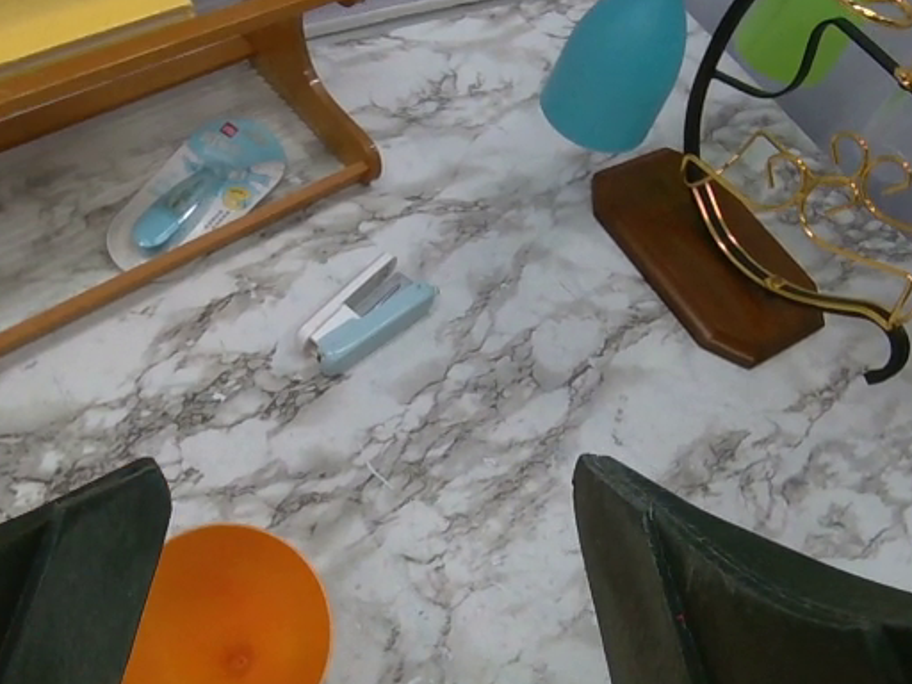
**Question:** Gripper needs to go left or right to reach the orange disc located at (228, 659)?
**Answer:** left

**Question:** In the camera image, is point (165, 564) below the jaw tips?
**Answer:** yes

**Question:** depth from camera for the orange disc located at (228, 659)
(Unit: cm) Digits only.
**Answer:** 39.7

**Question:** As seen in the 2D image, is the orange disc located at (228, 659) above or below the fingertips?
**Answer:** below

